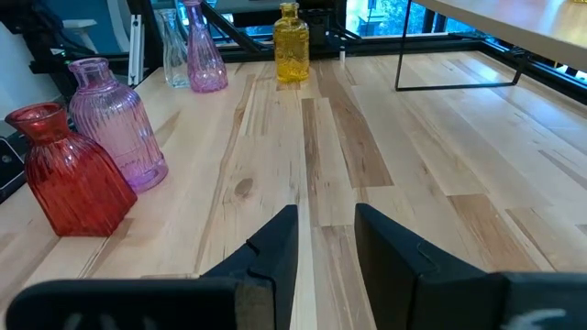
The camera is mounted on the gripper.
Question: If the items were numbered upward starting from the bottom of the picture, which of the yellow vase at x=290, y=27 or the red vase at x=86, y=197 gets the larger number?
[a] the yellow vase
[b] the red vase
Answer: [a]

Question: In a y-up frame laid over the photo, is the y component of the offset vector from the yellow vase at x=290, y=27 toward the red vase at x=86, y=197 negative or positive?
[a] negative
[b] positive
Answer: [a]

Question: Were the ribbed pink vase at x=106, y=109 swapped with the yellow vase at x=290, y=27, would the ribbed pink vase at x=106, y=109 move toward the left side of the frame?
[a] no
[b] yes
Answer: [a]

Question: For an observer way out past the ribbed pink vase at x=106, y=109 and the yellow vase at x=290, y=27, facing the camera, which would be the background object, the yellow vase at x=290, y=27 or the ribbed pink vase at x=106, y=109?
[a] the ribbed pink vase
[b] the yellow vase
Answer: [a]

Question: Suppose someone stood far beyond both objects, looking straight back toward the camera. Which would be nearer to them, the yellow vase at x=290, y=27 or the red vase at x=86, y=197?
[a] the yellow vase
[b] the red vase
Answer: [a]

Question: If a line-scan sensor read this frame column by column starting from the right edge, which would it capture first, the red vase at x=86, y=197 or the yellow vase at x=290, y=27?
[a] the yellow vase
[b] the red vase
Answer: [a]

